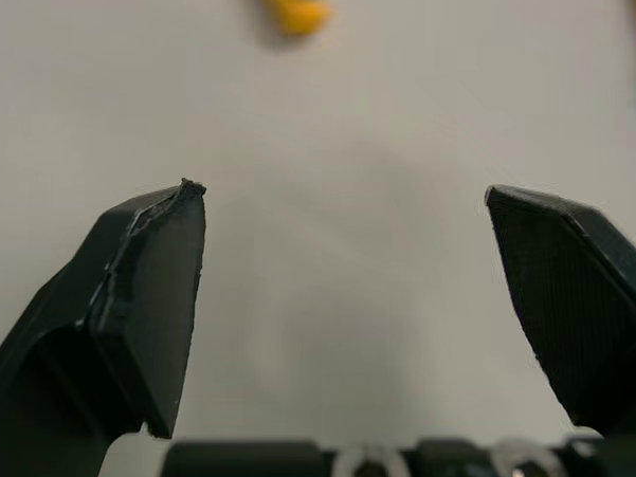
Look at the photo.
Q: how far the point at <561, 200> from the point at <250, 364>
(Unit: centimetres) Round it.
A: roughly 7cm
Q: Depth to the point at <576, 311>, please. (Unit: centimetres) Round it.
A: The camera is 7cm from the point at <576, 311>.
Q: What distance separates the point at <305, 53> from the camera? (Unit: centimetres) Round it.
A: Estimated at 15cm.
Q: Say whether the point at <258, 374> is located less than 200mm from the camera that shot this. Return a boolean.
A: True
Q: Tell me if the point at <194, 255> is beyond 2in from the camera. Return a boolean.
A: True
